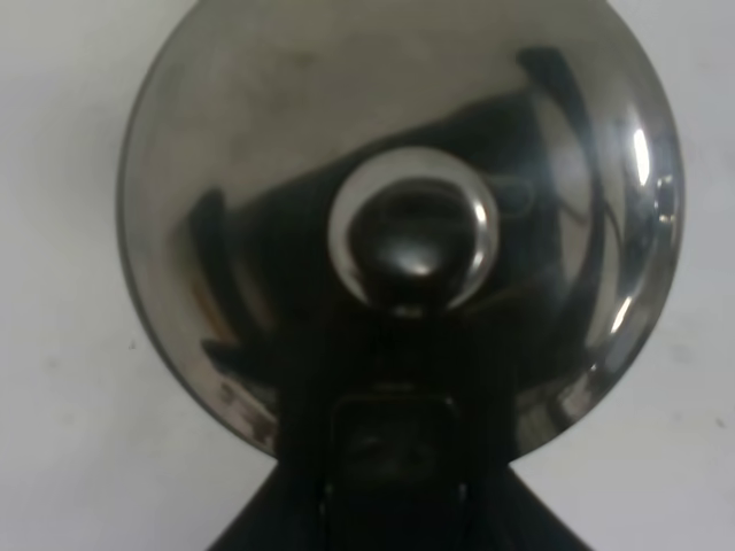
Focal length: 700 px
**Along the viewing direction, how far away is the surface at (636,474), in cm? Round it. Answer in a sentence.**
The range from the camera to the surface at (636,474) is 22cm.

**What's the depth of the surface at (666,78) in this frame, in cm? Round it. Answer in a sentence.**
Seen from the camera, the surface at (666,78) lies at a depth of 23cm.

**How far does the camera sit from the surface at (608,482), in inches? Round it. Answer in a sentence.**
The surface at (608,482) appears at a camera distance of 9in.

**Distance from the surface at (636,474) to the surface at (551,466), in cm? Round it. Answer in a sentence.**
The Euclidean distance from the surface at (551,466) to the surface at (636,474) measures 3cm.

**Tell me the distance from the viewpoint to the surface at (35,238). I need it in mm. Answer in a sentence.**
From the lens, the surface at (35,238) is about 239mm away.

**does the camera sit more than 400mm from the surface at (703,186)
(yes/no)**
no

